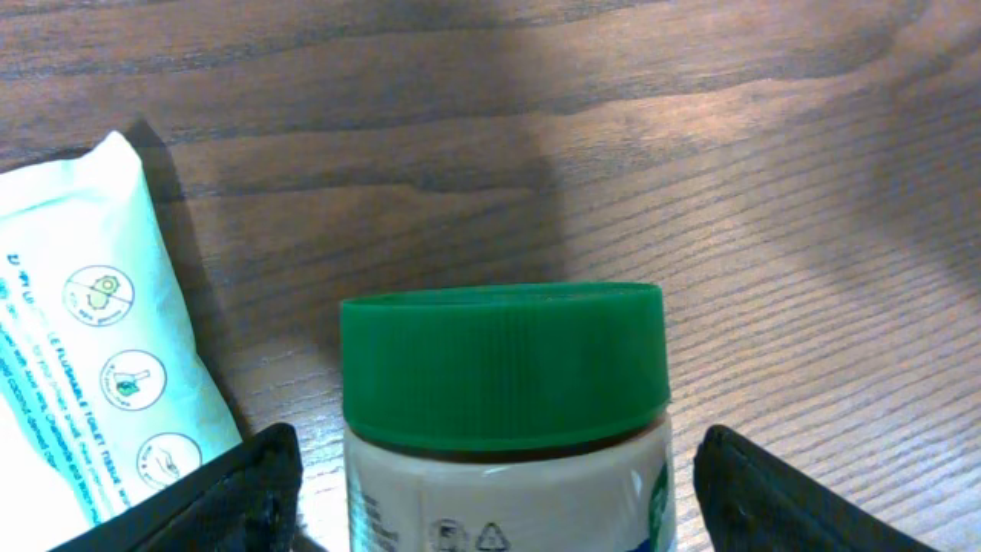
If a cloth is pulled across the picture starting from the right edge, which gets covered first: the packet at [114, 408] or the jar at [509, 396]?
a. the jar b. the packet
a. the jar
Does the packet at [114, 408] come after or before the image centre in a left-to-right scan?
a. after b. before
b. before
